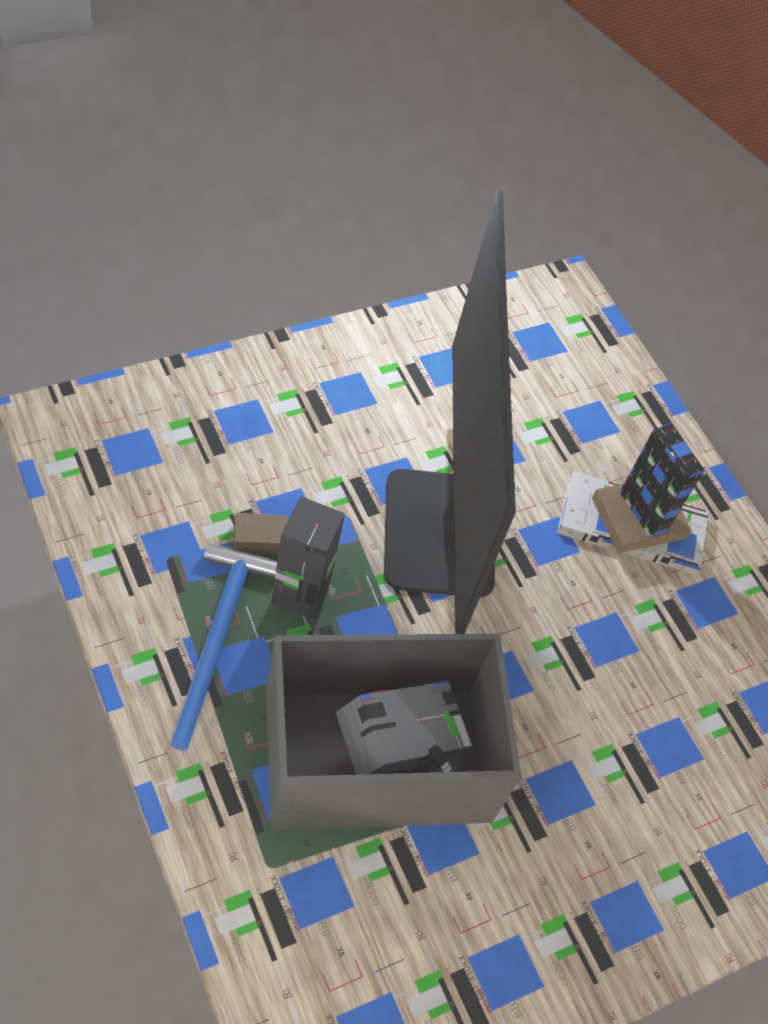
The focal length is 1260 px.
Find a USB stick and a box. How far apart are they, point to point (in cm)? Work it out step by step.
USB stick: pixel (439, 758), depth ≈ 162.0 cm
Box: pixel (258, 533), depth ≈ 187.1 cm
Difference in the image plane ≈ 38.4 cm
Depth difference = 187.1 − 162.0 = 25.1 cm
Total distance = √(difference in the image plane² + depth difference²) = √(38.4² + 25.1²) = 45.9 cm
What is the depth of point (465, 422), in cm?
178.6
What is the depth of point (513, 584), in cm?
192.7
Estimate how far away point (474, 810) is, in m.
1.664
